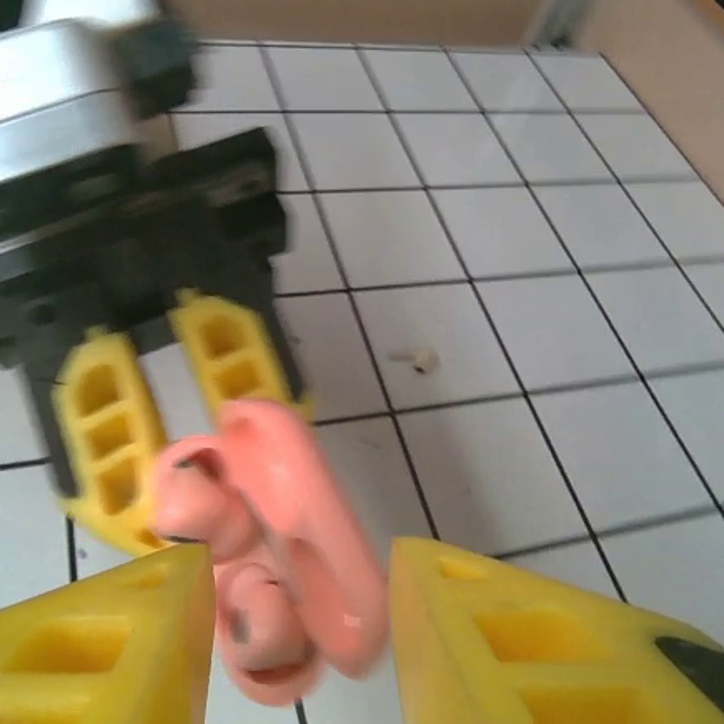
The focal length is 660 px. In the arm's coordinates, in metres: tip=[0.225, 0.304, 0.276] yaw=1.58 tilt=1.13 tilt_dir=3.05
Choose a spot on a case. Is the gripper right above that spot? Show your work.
Case: pixel (310, 525)
Spot straight below the gripper: (250, 645)
Offset right in the image: about 0.008 m
Offset up in the image: about 0.019 m
Image right, in the arm's axes = (cos(yaw), sin(yaw)) = (cos(1.58), sin(1.58)) = (-0.009, 1.000)
Image up, in the arm's axes = (-sin(yaw), cos(yaw)) = (-1.000, -0.009)
Move = offset right * image right + offset up * image up = 0.008 * (-0.009, 1.000) + 0.019 * (-1.000, -0.009) = (-0.019, 0.008) m
Target = tip + move = (0.225, 0.304) + (-0.019, 0.008) = (0.206, 0.312) m
Length of the move = sqrt((-0.019)^2 + 0.008^2) = 0.021 m
Lined up (within 0.02 m)? 0.021 >= 0.02, so no
